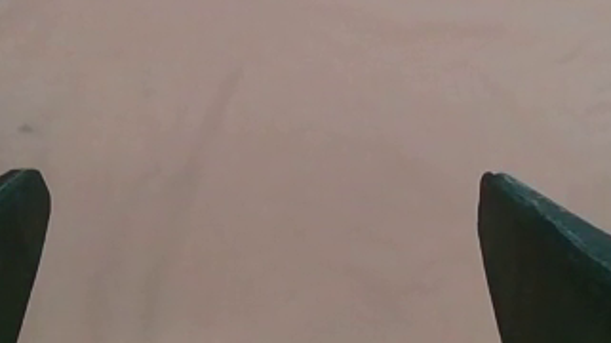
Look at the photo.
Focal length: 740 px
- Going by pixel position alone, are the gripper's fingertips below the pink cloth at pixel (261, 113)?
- Yes.
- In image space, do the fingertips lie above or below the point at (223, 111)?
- The fingertips appear below the point at (223, 111) in the picture.
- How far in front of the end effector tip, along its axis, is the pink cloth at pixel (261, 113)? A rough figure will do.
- The remaining forward travel before the fingers are even with the pink cloth at pixel (261, 113) is 18 cm.
